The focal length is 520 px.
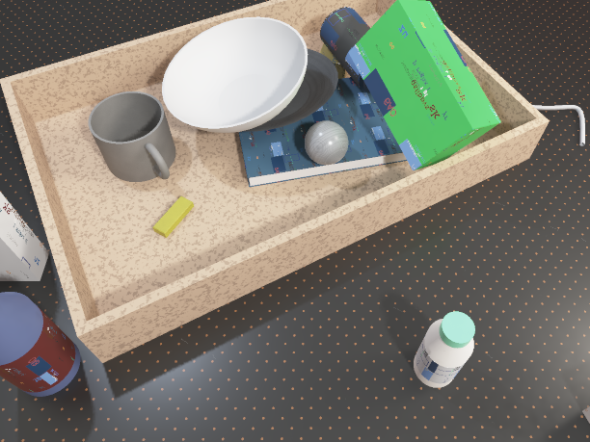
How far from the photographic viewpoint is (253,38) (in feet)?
2.329

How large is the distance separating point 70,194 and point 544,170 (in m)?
0.634

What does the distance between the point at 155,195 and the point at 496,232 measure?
43.9cm

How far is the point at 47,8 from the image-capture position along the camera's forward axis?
915 millimetres

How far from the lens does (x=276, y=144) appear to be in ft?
2.311

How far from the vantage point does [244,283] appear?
588 mm

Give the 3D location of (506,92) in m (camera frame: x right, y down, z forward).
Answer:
(0.288, -0.174, 0.686)

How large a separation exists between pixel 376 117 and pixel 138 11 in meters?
0.477

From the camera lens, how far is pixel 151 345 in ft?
1.905

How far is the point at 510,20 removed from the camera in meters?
0.888

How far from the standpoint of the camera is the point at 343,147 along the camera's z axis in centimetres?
65.0

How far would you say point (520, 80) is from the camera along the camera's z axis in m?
0.803

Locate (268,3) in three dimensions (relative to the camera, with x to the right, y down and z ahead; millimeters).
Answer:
(-41, -336, 796)

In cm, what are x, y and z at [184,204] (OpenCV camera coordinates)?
(-13.7, -2.1, 66.4)

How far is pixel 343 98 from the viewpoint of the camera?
0.752 metres

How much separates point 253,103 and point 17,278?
347 mm

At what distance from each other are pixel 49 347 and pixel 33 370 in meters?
0.024

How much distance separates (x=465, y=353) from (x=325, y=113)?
0.395 metres
